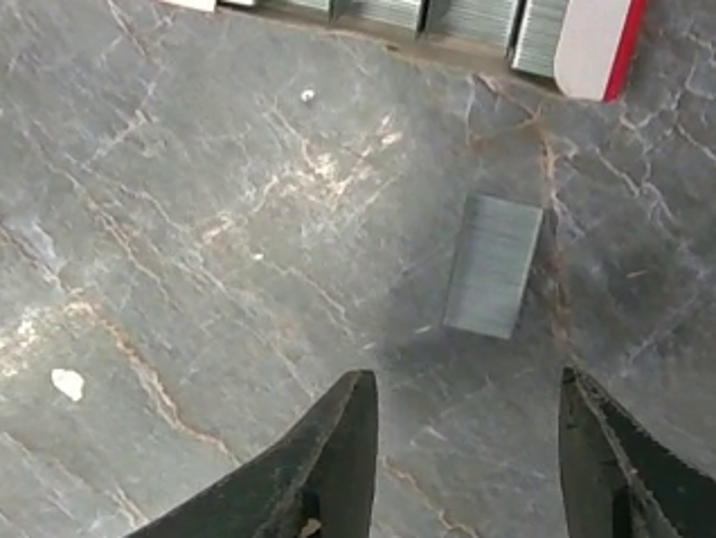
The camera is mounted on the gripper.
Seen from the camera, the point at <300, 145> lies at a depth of 14.6 centimeters.
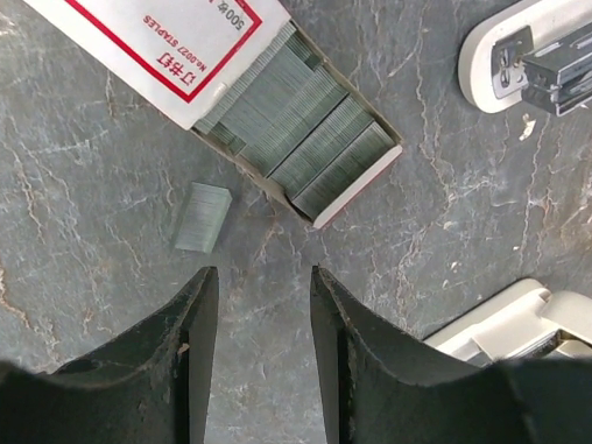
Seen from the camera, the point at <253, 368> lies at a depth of 20.1 centimeters.
